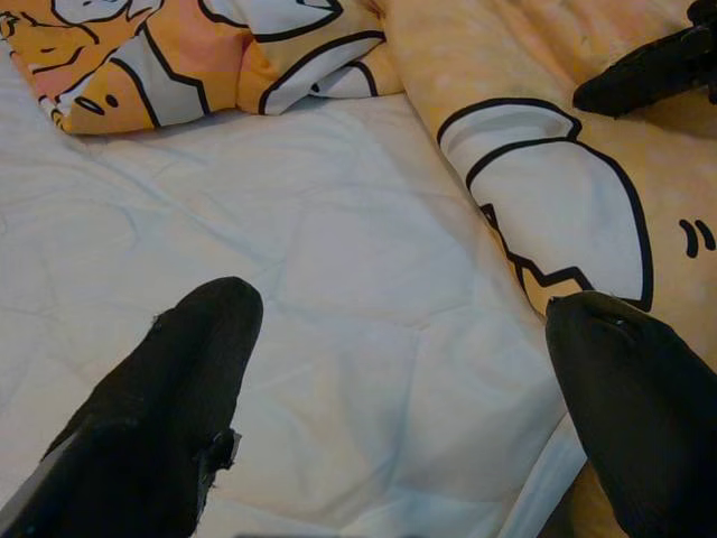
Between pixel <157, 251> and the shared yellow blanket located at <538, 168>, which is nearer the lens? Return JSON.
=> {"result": "shared yellow blanket located at <538, 168>"}
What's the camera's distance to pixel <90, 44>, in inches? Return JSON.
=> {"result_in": 19.2}
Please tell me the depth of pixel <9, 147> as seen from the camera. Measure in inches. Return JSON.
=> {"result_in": 16.1}
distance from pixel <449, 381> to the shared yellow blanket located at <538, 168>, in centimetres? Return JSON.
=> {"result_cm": 13.7}
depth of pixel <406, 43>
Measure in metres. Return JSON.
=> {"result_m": 0.329}
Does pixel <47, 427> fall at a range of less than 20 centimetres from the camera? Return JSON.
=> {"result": false}
